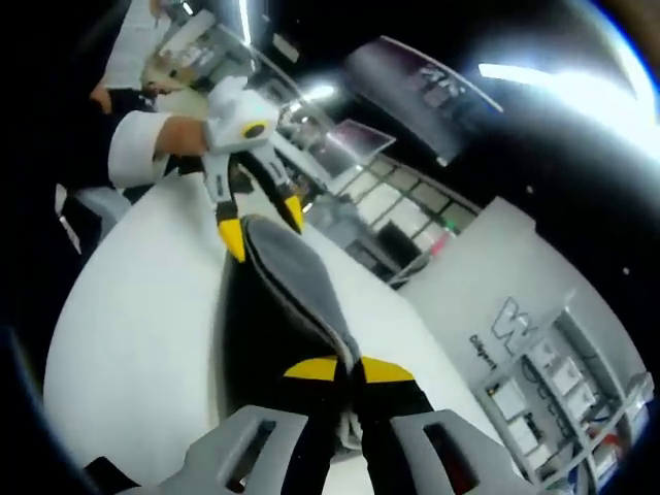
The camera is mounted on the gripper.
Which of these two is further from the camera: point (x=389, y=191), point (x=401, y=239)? Point (x=389, y=191), it's more distant.
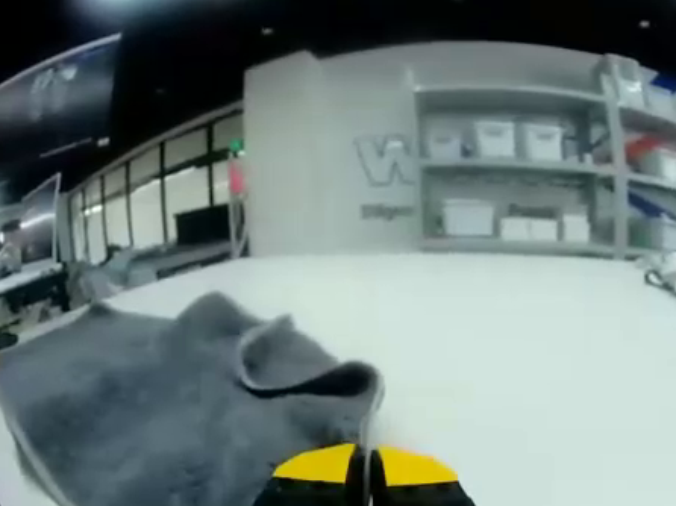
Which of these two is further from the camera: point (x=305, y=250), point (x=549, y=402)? Point (x=305, y=250), it's more distant.
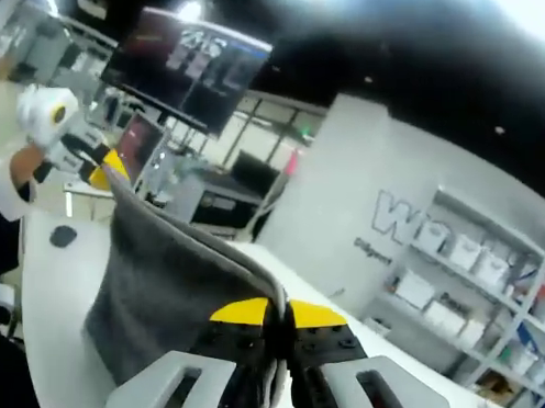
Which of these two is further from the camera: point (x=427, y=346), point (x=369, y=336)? Point (x=427, y=346), it's more distant.
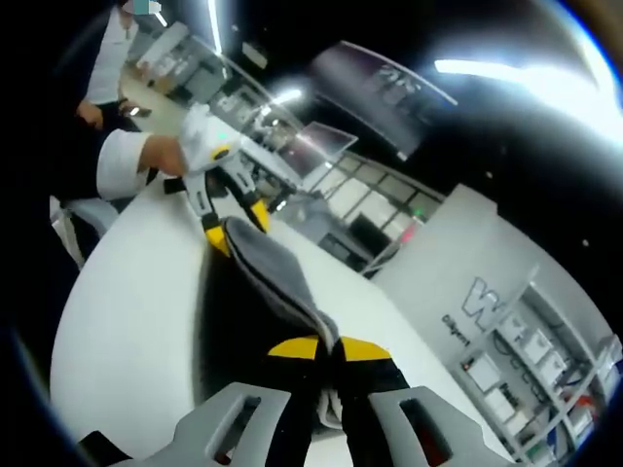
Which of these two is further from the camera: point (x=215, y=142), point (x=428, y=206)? Point (x=428, y=206), it's more distant.
